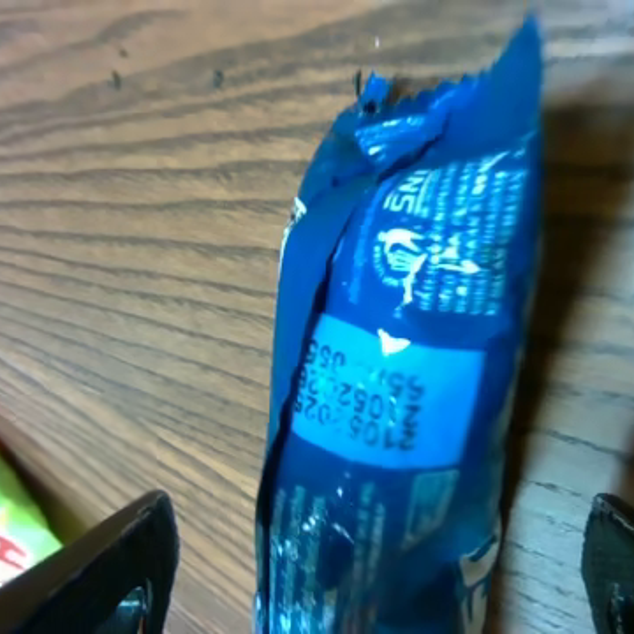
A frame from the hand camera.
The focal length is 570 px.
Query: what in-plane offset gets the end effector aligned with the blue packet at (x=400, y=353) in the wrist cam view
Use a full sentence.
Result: Getting the TCP in line with the blue packet at (x=400, y=353) takes 0.3 centimeters right and 3.7 centimeters up.
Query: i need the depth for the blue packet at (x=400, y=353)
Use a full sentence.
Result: In camera coordinates, the blue packet at (x=400, y=353) has a depth of 7.1 centimeters.
